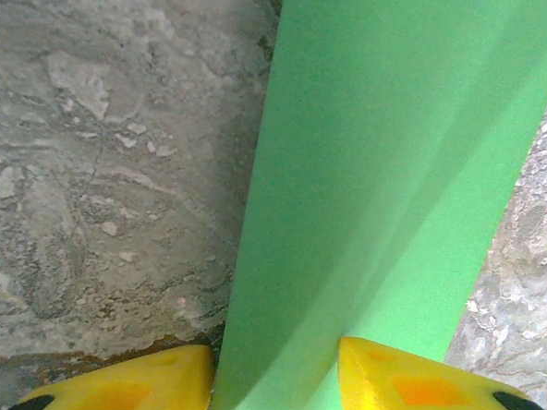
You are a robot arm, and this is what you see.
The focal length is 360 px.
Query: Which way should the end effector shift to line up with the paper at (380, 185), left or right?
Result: right
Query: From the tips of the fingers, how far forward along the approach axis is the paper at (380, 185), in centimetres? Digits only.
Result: 1.5
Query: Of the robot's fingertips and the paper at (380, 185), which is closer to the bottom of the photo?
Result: the robot's fingertips
